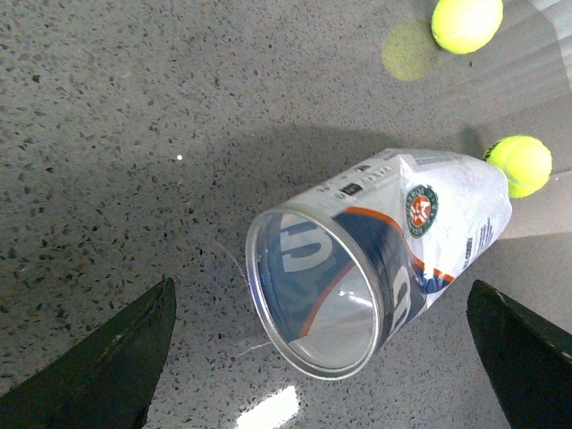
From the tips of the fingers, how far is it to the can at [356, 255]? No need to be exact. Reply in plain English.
The can at [356, 255] sits 31 millimeters from the gripper's fingertips.

